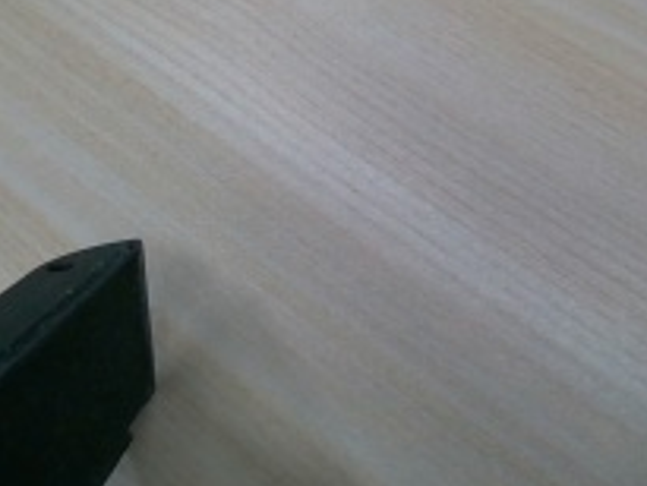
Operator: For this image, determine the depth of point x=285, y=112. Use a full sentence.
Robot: From the lens, point x=285, y=112 is about 11.8 cm away.
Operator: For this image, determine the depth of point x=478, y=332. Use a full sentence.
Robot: From the lens, point x=478, y=332 is about 10.0 cm away.
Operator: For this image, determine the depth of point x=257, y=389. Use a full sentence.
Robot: From the lens, point x=257, y=389 is about 10.1 cm away.
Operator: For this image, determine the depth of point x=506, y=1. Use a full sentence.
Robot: From the lens, point x=506, y=1 is about 12.3 cm away.
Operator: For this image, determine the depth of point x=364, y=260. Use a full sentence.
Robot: From the lens, point x=364, y=260 is about 10.7 cm away.
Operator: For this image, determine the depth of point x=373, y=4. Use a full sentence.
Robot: From the lens, point x=373, y=4 is about 12.6 cm away.
